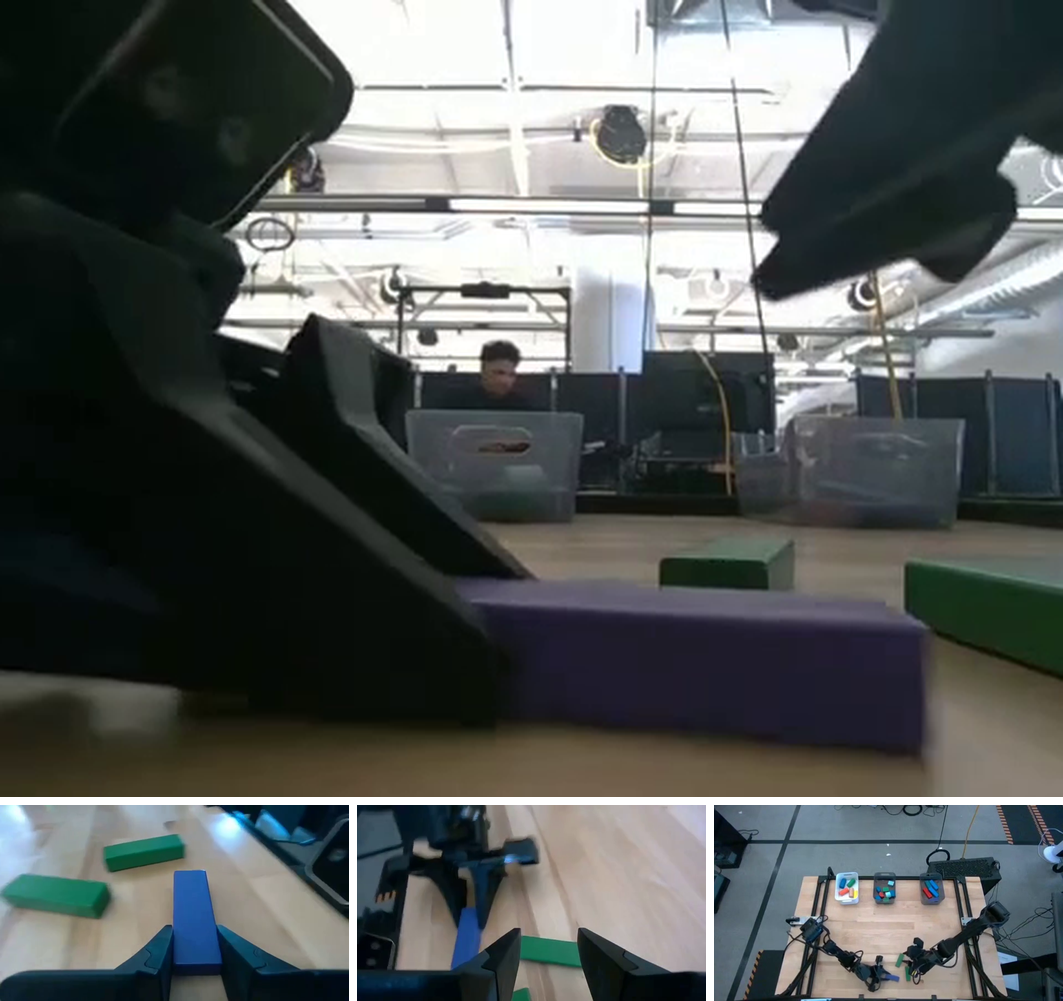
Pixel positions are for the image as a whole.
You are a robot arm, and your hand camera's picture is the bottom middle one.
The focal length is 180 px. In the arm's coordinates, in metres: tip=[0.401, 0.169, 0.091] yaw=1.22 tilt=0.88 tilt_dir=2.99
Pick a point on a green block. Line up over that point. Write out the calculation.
Green block: pixel (550, 952)
Going straight down, the gripper lands at: (561, 958)
Offset right in the image ≈ -0.010 m
Offset up in the image ≈ 0.007 m
Image right, in the arm's axes = (cos(yaw), sin(yaw)) = (cos(1.22), sin(1.22)) = (0.344, 0.939)
Image up, in the arm's axes = (-sin(yaw), cos(yaw)) = (-0.939, 0.344)
Move = offset right × image right + offset up × image up = -0.010 × (0.344, 0.939) + 0.007 × (-0.939, 0.344) = (-0.010, -0.007) m
New position = tip + move = (0.401, 0.169) + (-0.010, -0.007) = (0.391, 0.162) m
Distance to move = √((-0.010)² + (-0.007)²) = 0.012 m
Lined up to begin with (within 0.02 m)? 0.012 < 0.02, so yes
